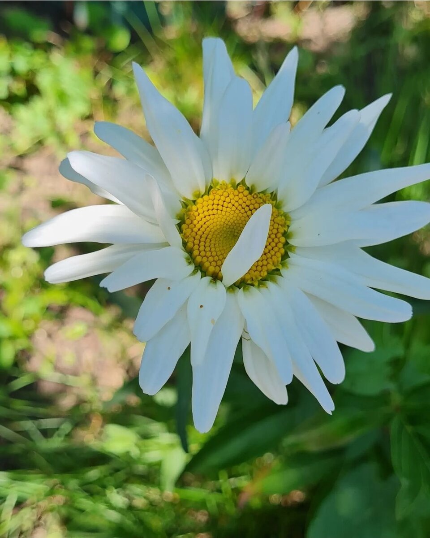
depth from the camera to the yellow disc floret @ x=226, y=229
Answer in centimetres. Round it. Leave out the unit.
16

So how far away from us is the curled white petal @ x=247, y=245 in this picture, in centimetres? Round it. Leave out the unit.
15

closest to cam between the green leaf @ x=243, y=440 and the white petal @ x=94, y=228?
white petal

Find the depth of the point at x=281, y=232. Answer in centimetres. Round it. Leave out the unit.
17

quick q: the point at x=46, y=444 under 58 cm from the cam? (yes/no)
Yes.

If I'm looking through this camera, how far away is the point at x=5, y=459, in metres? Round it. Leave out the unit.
0.27

